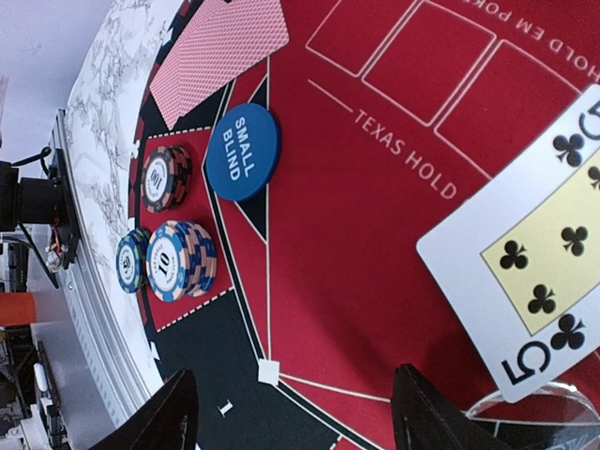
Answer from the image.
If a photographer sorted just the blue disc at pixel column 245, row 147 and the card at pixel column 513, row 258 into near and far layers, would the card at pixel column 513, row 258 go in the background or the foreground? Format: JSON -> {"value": "the foreground"}
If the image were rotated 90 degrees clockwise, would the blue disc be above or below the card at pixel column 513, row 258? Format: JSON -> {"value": "above"}
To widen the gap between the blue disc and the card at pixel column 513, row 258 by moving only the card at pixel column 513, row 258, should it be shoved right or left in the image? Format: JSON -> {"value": "right"}
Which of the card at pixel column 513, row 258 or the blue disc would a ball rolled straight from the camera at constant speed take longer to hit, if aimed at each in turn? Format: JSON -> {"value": "the blue disc"}
